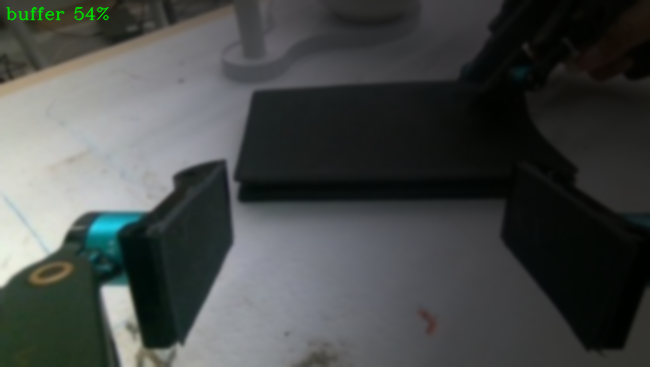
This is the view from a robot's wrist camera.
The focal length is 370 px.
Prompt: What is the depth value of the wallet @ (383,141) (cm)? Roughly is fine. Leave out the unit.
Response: 22

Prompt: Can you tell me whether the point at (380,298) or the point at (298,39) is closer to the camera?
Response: point at (380,298)

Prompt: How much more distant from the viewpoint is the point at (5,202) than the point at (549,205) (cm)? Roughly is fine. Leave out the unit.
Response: 13

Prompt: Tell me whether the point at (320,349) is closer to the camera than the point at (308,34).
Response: yep

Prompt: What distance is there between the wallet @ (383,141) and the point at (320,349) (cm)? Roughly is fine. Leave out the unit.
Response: 12

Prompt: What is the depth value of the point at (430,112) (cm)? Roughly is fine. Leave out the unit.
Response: 24

